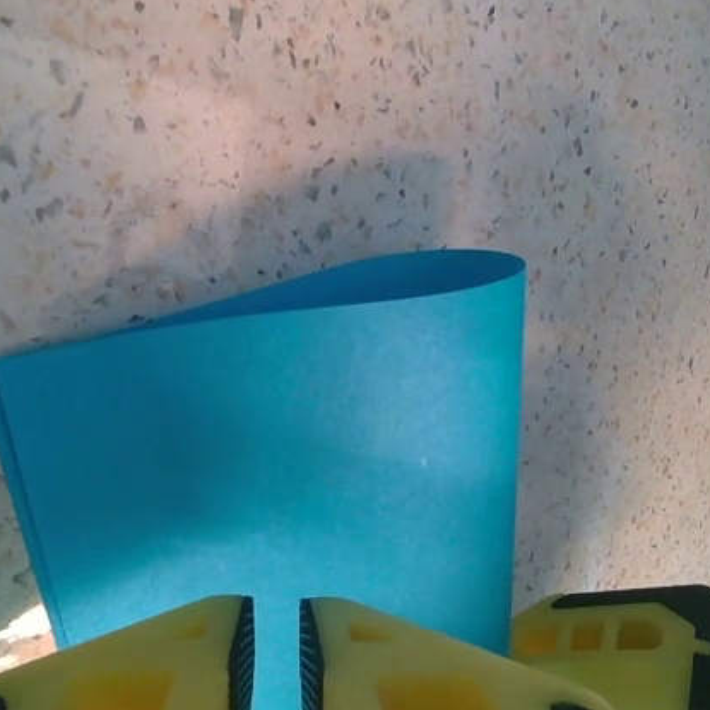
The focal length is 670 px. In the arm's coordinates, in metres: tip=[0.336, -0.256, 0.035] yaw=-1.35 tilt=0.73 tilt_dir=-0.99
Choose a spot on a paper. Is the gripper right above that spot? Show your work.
Paper: pixel (286, 418)
Going straight down, the gripper lands at: (249, 606)
Offset right in the picture ≈ 0.005 m
Offset up in the picture ≈ 0.029 m
Picture right, in the arm's axes = (cos(yaw), sin(yaw)) = (cos(-1.35), sin(-1.35)) = (0.219, -0.976)
Picture up, in the arm's axes = (-sin(yaw), cos(yaw)) = (0.976, 0.219)
Move = offset right × picture right + offset up × picture up = 0.005 × (0.219, -0.976) + 0.029 × (0.976, 0.219) = (0.029, 0.001) m
Target = tip + move = (0.336, -0.256) + (0.029, 0.001) = (0.365, -0.255) m
Distance to move = √(0.029² + 0.001²) = 0.029 m
Lined up (within 0.02 m)? 0.029 ≥ 0.02, so no
